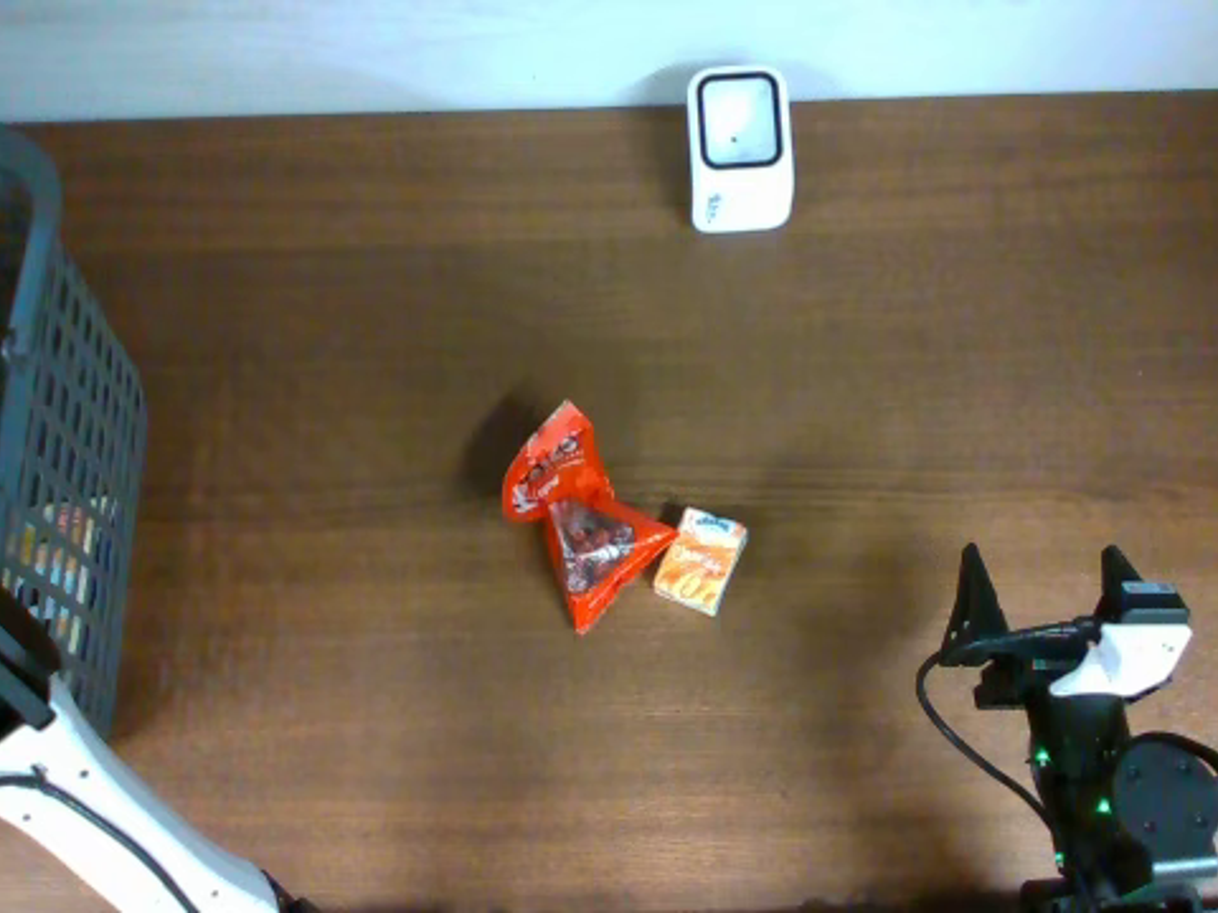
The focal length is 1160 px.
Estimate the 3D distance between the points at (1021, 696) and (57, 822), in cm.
55.7
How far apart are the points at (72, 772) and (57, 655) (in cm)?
6.1
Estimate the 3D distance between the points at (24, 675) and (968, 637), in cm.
52.5
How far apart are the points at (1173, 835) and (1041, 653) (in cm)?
13.5
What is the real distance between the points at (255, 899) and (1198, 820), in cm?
52.0
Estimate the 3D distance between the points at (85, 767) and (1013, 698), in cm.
54.0
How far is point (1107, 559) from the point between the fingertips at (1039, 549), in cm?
4.8
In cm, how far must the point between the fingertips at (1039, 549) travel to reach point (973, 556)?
5.4
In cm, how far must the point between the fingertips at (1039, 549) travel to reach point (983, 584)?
6.7
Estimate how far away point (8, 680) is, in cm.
56.9
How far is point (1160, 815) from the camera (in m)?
0.59
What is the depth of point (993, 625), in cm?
70.3
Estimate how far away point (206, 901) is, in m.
0.65
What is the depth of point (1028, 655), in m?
0.69
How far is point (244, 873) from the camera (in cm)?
69.2
